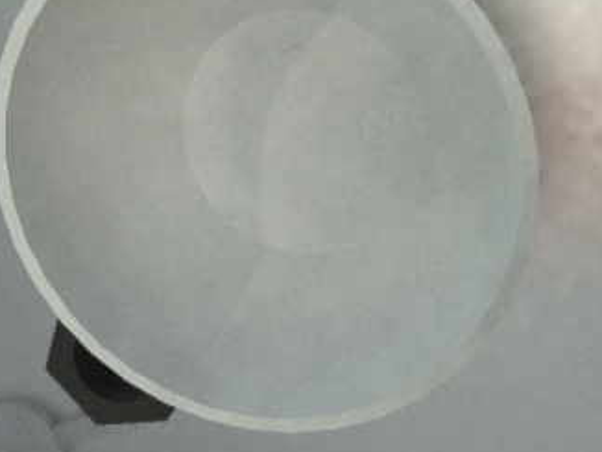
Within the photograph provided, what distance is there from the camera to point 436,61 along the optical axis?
17.8 cm

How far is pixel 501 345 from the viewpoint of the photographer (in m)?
0.21

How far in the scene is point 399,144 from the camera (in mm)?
192

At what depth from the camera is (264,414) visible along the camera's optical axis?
0.18 metres

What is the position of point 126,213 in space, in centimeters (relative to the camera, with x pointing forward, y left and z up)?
(20.1, 3.8, 0.3)

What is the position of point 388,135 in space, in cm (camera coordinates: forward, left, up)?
(19.2, -1.9, 2.0)

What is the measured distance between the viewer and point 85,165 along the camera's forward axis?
0.20 meters

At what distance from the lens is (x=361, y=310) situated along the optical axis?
19.6cm

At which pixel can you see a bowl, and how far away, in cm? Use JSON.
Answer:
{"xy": [264, 157], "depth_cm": 20.2}

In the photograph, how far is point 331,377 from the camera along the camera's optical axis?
18.8 cm

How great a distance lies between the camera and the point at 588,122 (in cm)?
18.4
